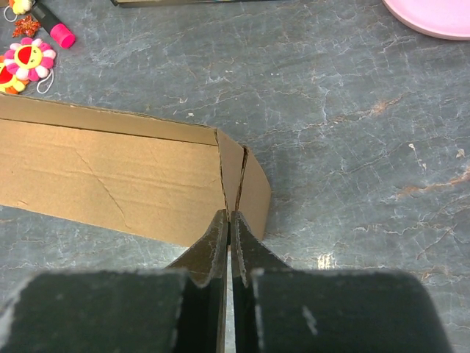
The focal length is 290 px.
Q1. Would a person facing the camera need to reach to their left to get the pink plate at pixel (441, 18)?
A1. Yes

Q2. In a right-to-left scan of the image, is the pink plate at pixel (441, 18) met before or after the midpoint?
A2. Before

